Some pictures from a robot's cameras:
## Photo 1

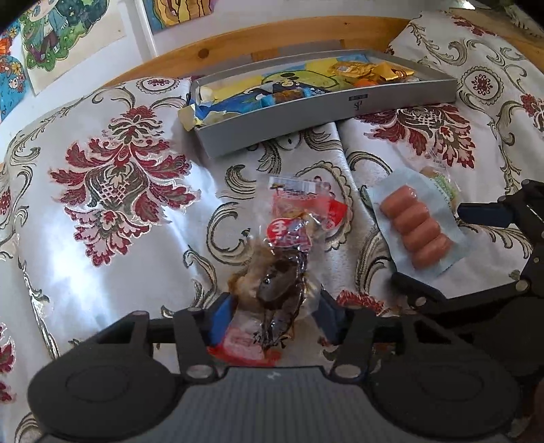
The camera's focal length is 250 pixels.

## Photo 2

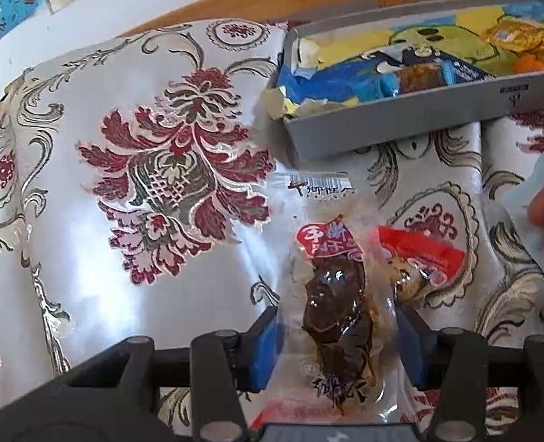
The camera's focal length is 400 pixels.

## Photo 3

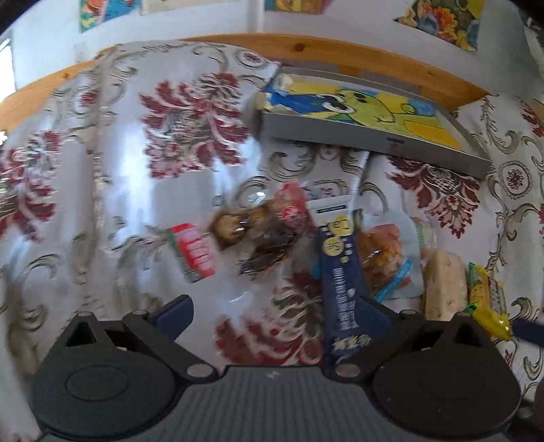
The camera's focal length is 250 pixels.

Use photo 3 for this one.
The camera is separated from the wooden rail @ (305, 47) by 15.6 inches.
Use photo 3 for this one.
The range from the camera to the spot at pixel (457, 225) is 9.8 inches.
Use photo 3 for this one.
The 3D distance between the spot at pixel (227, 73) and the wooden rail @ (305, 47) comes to 8.0 inches.
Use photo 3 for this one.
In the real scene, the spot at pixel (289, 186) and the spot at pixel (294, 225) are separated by 1.9 inches, point to point.
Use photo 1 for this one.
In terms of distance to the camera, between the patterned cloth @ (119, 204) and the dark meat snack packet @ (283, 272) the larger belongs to the patterned cloth.
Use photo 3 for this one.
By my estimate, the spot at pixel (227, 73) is 12.4 inches from the camera.
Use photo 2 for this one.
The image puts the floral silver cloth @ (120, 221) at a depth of 10.2 inches.
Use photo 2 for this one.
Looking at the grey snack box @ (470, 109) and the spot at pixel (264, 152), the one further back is the spot at pixel (264, 152).
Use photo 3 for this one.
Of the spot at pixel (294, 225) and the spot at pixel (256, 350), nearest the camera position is the spot at pixel (256, 350).
